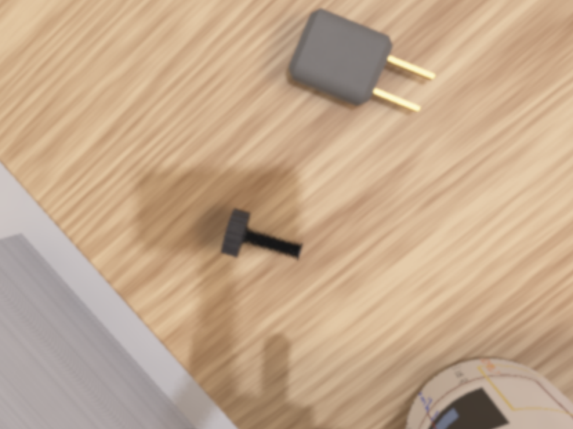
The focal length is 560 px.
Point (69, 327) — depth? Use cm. 87.4 cm.
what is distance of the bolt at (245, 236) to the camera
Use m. 0.223 m.
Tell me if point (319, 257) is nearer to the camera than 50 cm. Yes.
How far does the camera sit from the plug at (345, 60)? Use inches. 8.2 in.
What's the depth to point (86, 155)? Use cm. 23.3 cm.
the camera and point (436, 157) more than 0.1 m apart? Yes.
